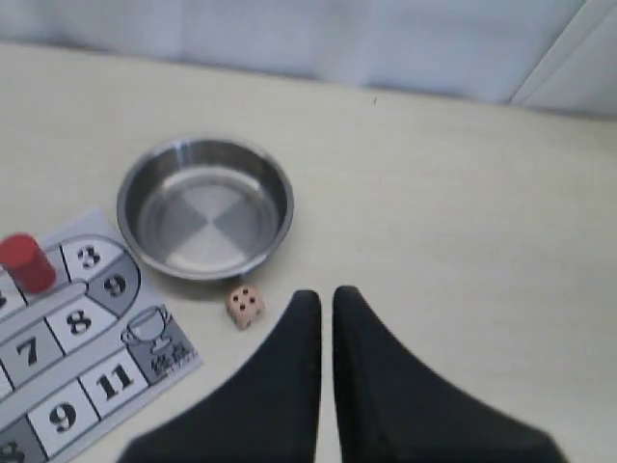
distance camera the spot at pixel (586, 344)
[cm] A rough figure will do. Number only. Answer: 51
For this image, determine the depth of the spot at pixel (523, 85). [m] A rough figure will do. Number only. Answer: 0.68
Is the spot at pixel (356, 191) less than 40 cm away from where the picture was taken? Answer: no
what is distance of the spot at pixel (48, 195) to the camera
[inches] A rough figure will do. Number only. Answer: 21
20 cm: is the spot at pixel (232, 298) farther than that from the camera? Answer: yes
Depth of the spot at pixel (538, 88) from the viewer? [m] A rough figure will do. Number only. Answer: 0.68
